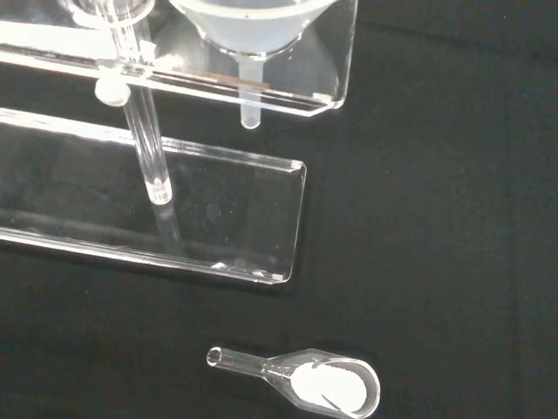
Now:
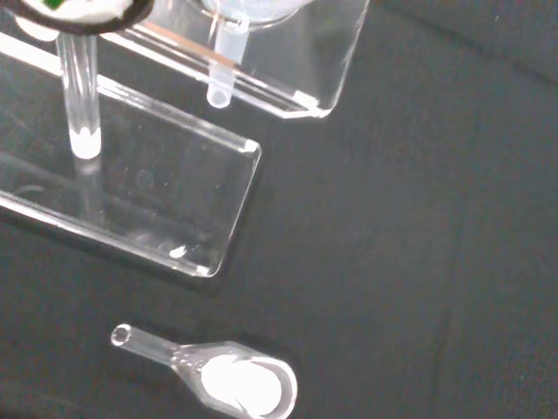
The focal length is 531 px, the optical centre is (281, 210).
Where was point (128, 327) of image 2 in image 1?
[219, 349]
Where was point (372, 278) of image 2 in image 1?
[434, 272]
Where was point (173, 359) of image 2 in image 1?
[263, 371]
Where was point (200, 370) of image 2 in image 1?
[289, 378]
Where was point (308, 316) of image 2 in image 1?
[378, 316]
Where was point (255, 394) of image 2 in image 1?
[342, 394]
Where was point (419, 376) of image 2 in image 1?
[499, 357]
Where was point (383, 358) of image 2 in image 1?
[459, 345]
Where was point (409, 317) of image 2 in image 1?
[478, 302]
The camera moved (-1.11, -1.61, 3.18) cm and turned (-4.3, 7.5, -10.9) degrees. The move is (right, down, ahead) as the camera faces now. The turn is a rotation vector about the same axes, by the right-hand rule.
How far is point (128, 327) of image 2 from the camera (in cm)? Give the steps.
Match in image 1: (219, 349)
Lens distortion: small
With the camera's turn undone = (219, 349) rotated by (4.3, -7.5, 10.9) degrees = (127, 290)
Parallax in y = 290 − 327 = -37 px
Pixels from centre = 290 − 210 = 80 px
Depth = (focal length × move down − pixels from centre × move ahead) / parallax = (531 × (-1.61) − 80 × 3.18) / (-37) = (-854.91 − 254.4) / (-37) = -1109.31 / (-37) = 30.0 cm
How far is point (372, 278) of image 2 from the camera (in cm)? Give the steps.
Match in image 1: (434, 272)
Lens distortion: small
With the camera's turn undone = (434, 272) rotated by (4.3, -7.5, 10.9) degrees = (350, 251)
Parallax in y = 251 − 278 = -27 px
Pixels from centre = 251 − 210 = 41 px
Depth = (focal length × move down − pixels from centre × move ahead) / parallax = (531 × (-1.61) − 41 × 3.18) / (-27) = (-854.91 − 130.38) / (-27) = -985.29 / (-27) = 36.5 cm
